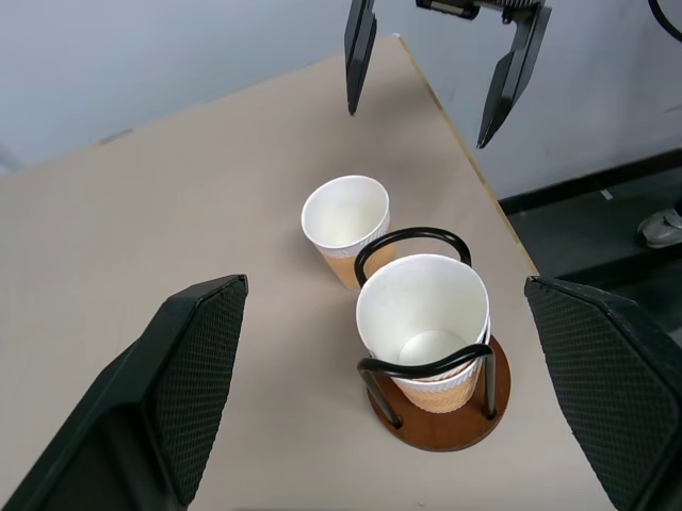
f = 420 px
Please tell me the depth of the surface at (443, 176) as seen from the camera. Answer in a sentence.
It's 43.6 centimetres away.
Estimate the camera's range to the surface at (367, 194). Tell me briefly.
About 35.2 centimetres from the camera.
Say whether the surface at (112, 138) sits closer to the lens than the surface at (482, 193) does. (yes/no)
No.
